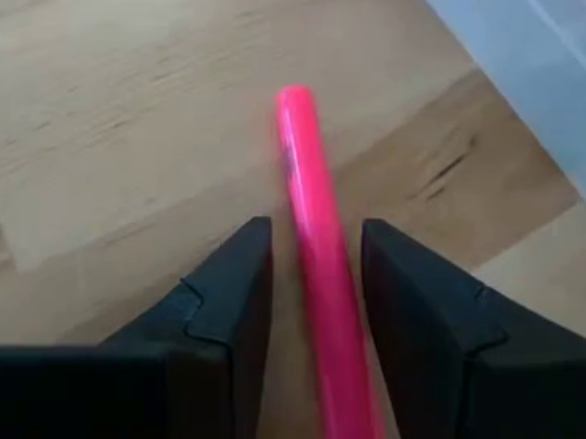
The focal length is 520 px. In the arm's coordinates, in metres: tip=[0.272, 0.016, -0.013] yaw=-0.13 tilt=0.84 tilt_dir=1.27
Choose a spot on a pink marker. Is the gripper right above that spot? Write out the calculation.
Pink marker: pixel (309, 199)
Going straight down, the gripper lands at: (322, 246)
Gap right in the picture ≈ -0.005 m
Gap up in the picture ≈ 0.006 m
Picture right, in the arm's axes = (cos(yaw), sin(yaw)) = (cos(-0.13), sin(-0.13)) = (0.992, -0.130)
Picture up, in the arm's axes = (-sin(yaw), cos(yaw)) = (0.130, 0.992)
Move = gap right × picture right + gap up × picture up = -0.005 × (0.992, -0.130) + 0.006 × (0.130, 0.992) = (-0.004, 0.007) m
Target = tip + move = (0.272, 0.016) + (-0.004, 0.007) = (0.268, 0.023) m
Distance to move = √((-0.004)² + 0.007²) = 0.008 m
Lined up (within 0.02 m)? 0.008 < 0.02, so yes
